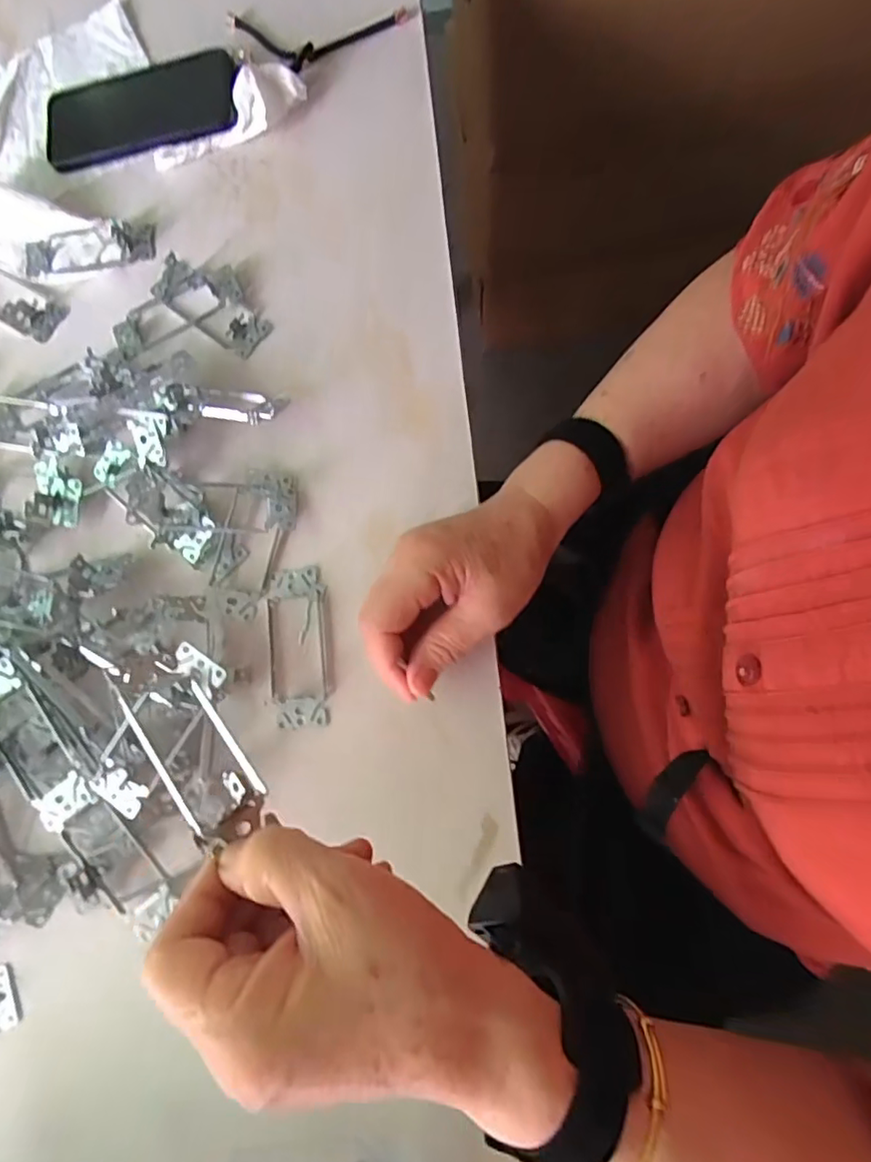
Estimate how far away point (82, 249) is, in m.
0.444
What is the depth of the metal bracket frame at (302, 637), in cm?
37.9
